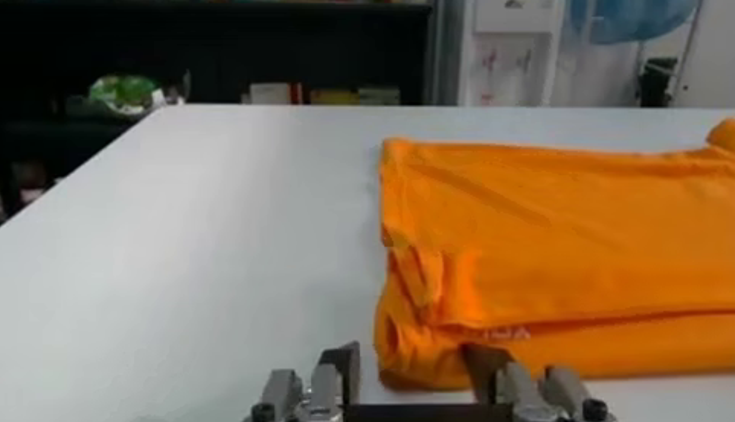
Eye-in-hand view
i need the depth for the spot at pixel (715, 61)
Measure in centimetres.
~186.4 centimetres.
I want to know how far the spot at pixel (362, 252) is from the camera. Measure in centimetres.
~32.0 centimetres.
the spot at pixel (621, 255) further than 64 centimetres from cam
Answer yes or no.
No.
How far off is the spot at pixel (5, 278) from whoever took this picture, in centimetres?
~29.1 centimetres.
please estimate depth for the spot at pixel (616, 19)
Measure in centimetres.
~147.5 centimetres.
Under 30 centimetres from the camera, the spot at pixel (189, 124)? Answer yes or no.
No.
